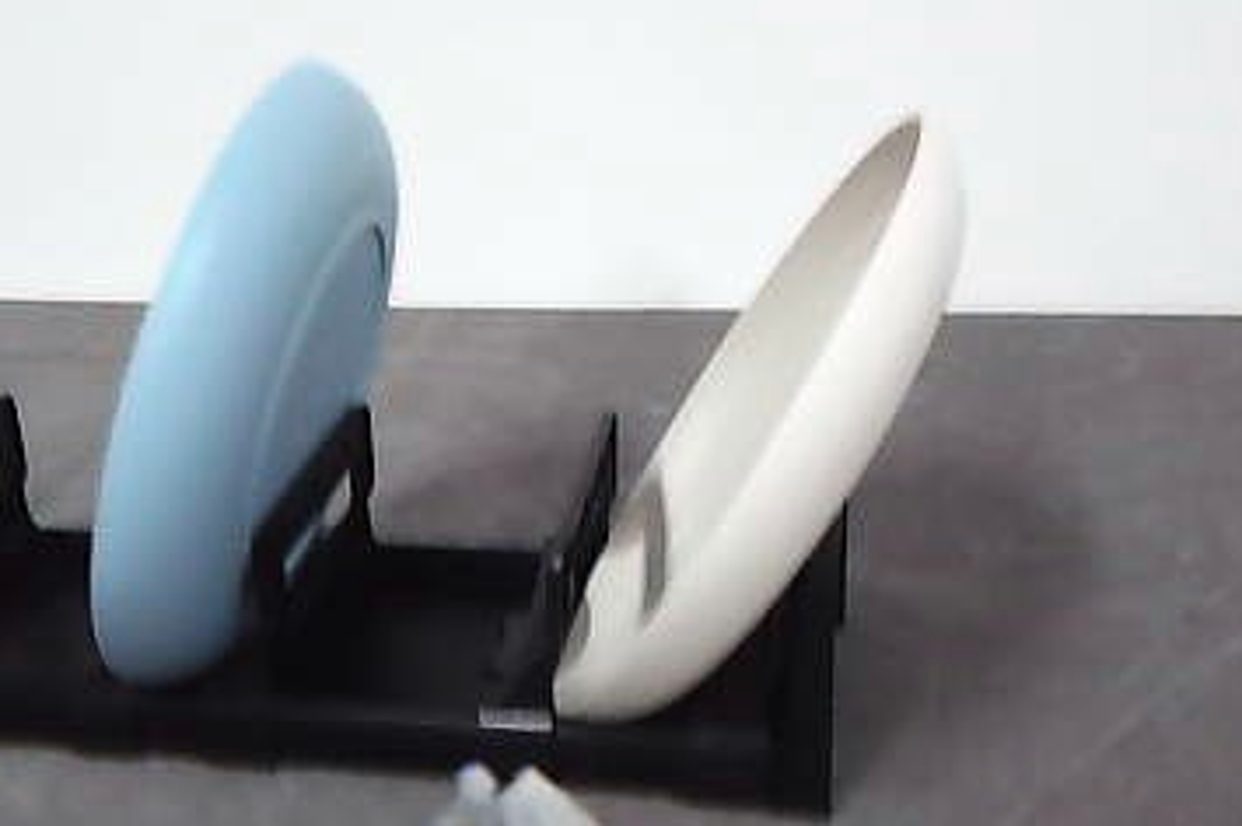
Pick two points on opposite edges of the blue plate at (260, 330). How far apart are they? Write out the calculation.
Real span ≈ 17.8 cm
Edges: (120, 673), (365, 101)
Span in the image = sqrt((365 - 120)^2 + (673 - 101)^2) = 622 px
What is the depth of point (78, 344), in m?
0.82
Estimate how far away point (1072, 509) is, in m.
0.59
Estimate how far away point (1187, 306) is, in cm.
75.5
